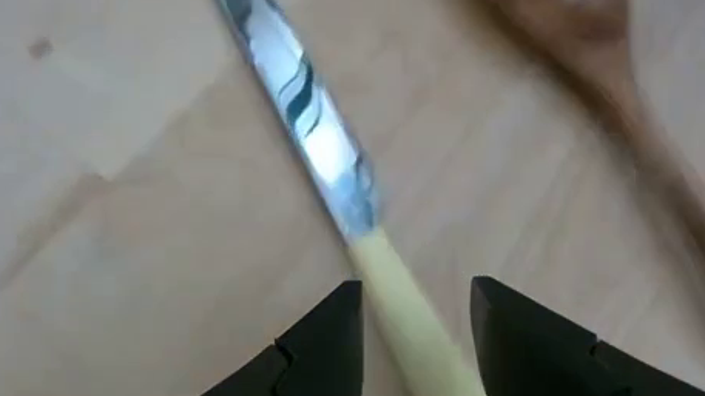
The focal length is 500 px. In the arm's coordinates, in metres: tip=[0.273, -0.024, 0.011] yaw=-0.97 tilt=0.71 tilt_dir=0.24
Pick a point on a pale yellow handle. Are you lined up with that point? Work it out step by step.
Pale yellow handle: pixel (403, 302)
Going straight down, the gripper lands at: (381, 306)
Gap right in the image ~ 0.006 m
Gap up in the image ~ 0.001 m
Image right, in the arm's axes = (cos(yaw), sin(yaw)) = (cos(-0.97), sin(-0.97)) = (0.565, -0.825)
Image up, in the arm's axes = (-sin(yaw), cos(yaw)) = (0.825, 0.565)
Move = gap right * image right + gap up * image up = 0.006 * (0.565, -0.825) + 0.001 * (0.825, 0.565) = (0.004, -0.004) m
New position = tip + move = (0.273, -0.024) + (0.004, -0.004) = (0.277, -0.028) m
Length of the move = sqrt(0.004**2 + (-0.004)**2) = 0.006 m
Lined up (within 0.02 m)? 0.006 < 0.02, so yes
